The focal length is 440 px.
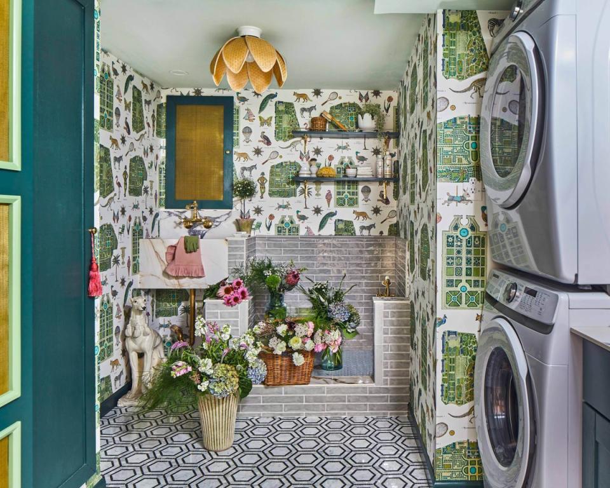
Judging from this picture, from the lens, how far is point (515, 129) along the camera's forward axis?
5.74 feet

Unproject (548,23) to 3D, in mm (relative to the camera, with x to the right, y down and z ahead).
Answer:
(848, -768, 1544)

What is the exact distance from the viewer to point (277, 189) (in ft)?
13.1

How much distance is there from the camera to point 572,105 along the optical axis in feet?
4.97

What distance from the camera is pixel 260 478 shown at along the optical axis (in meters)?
2.35

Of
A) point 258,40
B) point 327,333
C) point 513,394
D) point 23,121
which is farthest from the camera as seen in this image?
point 327,333

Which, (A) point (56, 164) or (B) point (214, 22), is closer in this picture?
(A) point (56, 164)

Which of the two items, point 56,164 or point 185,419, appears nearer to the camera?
point 56,164

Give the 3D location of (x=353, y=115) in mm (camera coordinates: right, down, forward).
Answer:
(436, -1148, 3979)

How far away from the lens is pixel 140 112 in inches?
143

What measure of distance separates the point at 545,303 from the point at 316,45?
2.18m

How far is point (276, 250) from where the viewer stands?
3994mm

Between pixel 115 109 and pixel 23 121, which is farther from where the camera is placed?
pixel 115 109

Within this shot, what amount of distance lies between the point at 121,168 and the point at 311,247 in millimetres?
1690

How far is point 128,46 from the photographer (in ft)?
9.86

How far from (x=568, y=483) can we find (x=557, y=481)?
1.5 inches

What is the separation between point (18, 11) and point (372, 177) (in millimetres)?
2800

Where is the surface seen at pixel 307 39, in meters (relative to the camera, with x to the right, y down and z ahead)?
(0.02, -1.31, 2.84)

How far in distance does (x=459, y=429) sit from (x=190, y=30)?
274 cm

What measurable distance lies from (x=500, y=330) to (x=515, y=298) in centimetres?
14

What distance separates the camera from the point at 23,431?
146 cm

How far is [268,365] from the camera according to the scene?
3000 millimetres

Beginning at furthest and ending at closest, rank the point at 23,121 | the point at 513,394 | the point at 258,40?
the point at 258,40 → the point at 513,394 → the point at 23,121
